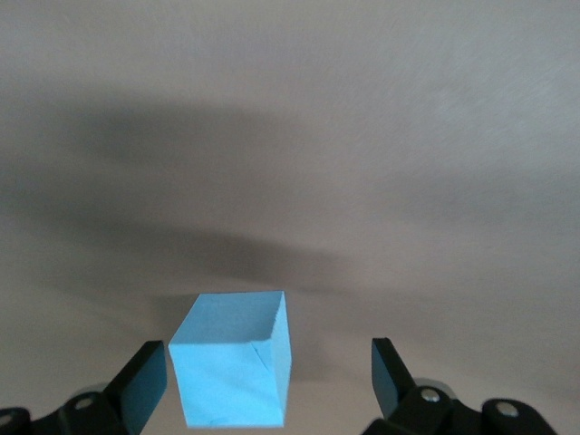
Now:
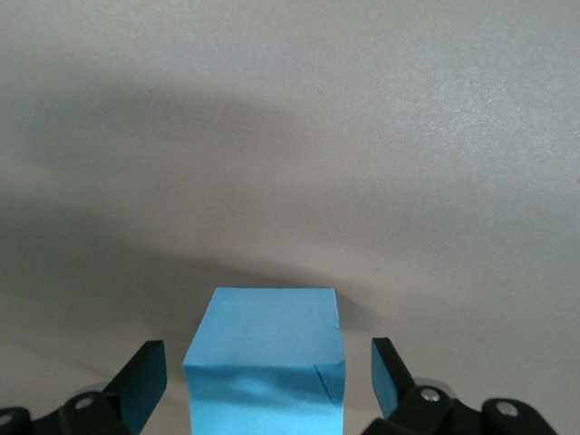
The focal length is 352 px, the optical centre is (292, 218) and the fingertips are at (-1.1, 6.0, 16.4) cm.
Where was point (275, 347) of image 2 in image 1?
[229, 333]
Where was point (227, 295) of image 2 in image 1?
[206, 299]
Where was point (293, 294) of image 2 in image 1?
[253, 296]
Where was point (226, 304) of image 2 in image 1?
[204, 305]
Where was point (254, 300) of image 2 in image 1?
[224, 302]
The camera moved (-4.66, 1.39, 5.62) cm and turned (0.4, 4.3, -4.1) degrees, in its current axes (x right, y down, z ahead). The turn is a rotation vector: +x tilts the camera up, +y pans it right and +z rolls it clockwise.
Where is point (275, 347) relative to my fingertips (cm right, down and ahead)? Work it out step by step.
In image 1: (229, 333)
Lens distortion: small
With the camera's turn undone = (229, 333) rotated by (-0.4, -4.3, 4.1) degrees = (193, 332)
Parallax in x = 193 - 275 = -82 px
Pixels from centre = 193 - 292 = -99 px
Depth = (focal length · move right - pixels from centre · move ahead) / parallax = (352 · (-4.66) - (-99) · 5.62) / (-82) = (-1640.32 - (-556.38)) / (-82) = -1083.94 / (-82) = 13.2 cm
Right of the camera = (x - centre x) · depth / focal length = (275 - 292) · 13.2 / 352 = -0.6 cm
Down from the camera = (y - centre y) · depth / focal length = (347 - 218) · 13.2 / 352 = 4.8 cm
Offset = (right, down, depth) - fingertips = (-0.6, 4.8, 13.2) - (-1.1, 6.0, 16.4) = (0.5, -1.2, -3.2) cm
Between the fingers? maybe
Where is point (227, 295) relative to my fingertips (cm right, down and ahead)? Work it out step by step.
In image 1: (206, 299)
Lens distortion: small
With the camera's turn undone = (206, 299) rotated by (-0.4, -4.3, 4.1) degrees = (171, 296)
Parallax in x = 171 - 227 = -56 px
Pixels from centre = 171 - 292 = -121 px
Depth = (focal length · move right - pixels from centre · move ahead) / parallax = (352 · (-4.66) - (-121) · 5.62) / (-56) = (-1640.32 - (-680.02)) / (-56) = -960.3 / (-56) = 17.1 cm
Right of the camera = (x - centre x) · depth / focal length = (227 - 292) · 17.1 / 352 = -3.2 cm
Down from the camera = (y - centre y) · depth / focal length = (295 - 218) · 17.1 / 352 = 3.7 cm
Offset = (right, down, depth) - fingertips = (-3.2, 3.7, 17.1) - (-1.1, 6.0, 16.4) = (-2.1, -2.3, 0.7) cm
Between the fingers? no
